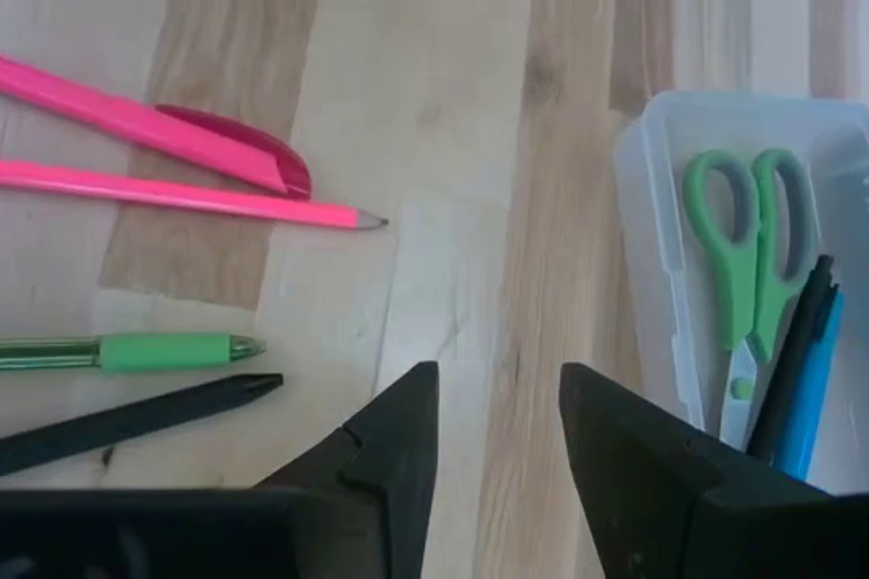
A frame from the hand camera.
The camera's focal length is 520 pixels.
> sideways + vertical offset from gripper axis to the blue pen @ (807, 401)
The gripper should go 15 centimeters to the right and 7 centimeters down.
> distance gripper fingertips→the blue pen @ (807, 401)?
That's about 19 centimeters.
